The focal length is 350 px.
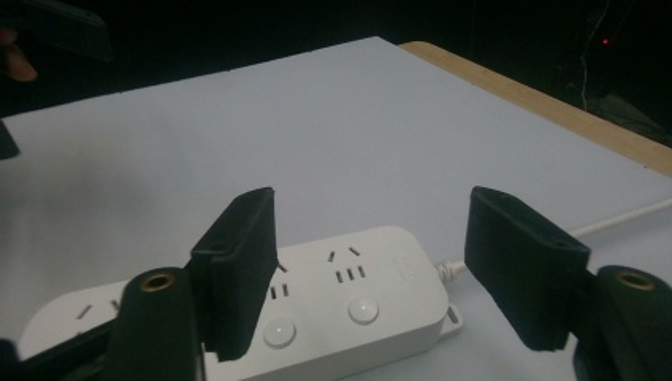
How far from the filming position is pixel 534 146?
1.104ft

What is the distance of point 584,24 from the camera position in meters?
1.59

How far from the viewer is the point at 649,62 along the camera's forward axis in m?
1.58

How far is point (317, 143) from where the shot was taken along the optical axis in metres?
0.34

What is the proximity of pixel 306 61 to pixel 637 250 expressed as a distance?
0.43m

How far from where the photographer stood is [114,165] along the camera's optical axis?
1.004 ft

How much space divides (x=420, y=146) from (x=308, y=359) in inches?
9.32

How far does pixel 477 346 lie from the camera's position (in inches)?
7.54

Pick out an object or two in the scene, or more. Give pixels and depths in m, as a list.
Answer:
- strip (349, 302): 0.176 m

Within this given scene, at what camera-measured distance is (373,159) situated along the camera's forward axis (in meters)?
0.32

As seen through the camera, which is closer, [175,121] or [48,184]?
[48,184]

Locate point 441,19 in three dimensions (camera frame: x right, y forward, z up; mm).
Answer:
(364, 1180, 586)

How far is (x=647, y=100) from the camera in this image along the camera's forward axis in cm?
163.5

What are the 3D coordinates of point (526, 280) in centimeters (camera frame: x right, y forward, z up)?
(4.2, 7.4, -2.0)

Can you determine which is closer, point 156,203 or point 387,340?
point 387,340

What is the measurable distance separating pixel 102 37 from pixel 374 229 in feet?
0.66

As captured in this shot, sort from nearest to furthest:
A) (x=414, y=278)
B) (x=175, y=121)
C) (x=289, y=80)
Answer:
(x=414, y=278)
(x=175, y=121)
(x=289, y=80)

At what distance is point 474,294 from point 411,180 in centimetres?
11.3
